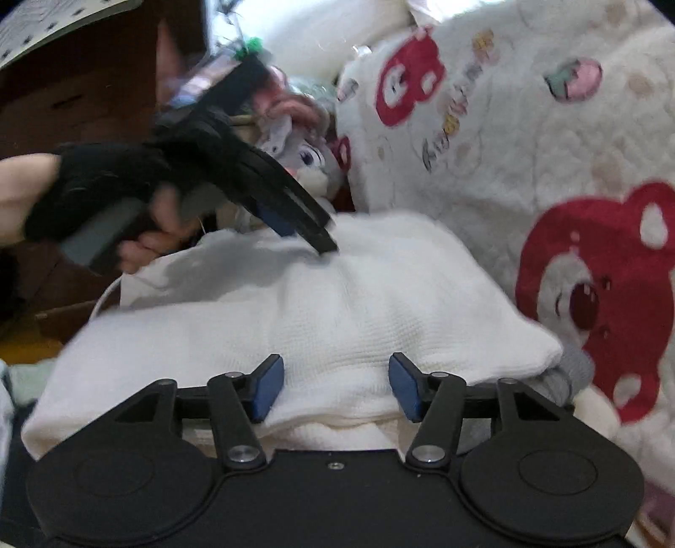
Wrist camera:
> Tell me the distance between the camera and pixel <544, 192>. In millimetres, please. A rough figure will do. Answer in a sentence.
Relative to the camera, pixel <544, 192> sits at a depth of 267 millimetres.
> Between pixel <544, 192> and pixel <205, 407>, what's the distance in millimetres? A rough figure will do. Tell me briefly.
Straight-line distance, pixel <544, 192> to pixel <205, 407>: 351 millimetres.
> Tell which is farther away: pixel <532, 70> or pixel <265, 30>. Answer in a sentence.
Given pixel <532, 70> and pixel <265, 30>, the farther one from the lens is pixel <265, 30>.
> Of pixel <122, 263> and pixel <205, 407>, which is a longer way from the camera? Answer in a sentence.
Comparing how far pixel <122, 263> and pixel <205, 407> are from the camera, the farther is pixel <122, 263>.
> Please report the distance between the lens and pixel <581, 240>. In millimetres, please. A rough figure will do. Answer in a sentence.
Pixel <581, 240> appears at a camera distance of 232 millimetres.
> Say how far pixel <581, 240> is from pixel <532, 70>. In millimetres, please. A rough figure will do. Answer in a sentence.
A string stretched from pixel <581, 240> to pixel <532, 70> would measure 209 millimetres.
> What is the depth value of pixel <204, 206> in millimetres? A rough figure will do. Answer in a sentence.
Seen from the camera, pixel <204, 206> lies at a depth of 181 millimetres.
